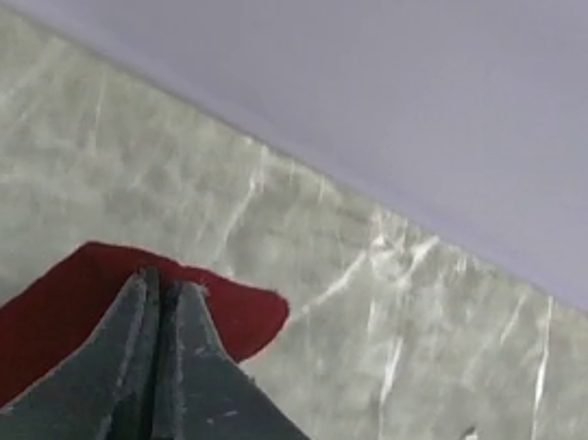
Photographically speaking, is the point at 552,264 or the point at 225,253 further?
the point at 552,264

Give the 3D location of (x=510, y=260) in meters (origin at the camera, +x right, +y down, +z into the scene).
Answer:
(0.114, 0.021, 0.469)

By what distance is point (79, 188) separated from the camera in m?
0.353

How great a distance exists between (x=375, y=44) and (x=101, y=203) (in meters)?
0.135

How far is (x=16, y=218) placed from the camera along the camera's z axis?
1.107 ft

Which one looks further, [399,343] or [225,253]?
[399,343]

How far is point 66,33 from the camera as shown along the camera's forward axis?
1.166ft

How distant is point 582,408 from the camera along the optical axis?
49.4cm

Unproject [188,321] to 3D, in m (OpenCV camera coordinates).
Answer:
(-0.015, 0.014, 0.119)

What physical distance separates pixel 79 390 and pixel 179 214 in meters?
0.286

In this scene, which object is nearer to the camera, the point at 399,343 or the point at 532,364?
the point at 399,343

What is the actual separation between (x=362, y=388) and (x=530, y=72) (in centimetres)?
18.7

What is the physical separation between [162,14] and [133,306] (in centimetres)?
22.5

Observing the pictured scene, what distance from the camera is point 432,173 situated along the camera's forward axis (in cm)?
39.7

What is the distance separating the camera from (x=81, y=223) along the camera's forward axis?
1.154 feet

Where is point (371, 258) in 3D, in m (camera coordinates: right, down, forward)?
(0.037, 0.019, 0.429)

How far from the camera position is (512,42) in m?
0.278

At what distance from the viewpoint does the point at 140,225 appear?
0.366 metres

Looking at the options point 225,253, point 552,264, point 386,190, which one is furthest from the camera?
point 552,264

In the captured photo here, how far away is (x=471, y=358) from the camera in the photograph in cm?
45.6

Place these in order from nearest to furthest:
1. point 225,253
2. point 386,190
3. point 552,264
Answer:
point 225,253 → point 386,190 → point 552,264

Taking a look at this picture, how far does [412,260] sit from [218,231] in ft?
0.362

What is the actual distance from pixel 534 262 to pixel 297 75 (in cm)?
19.3
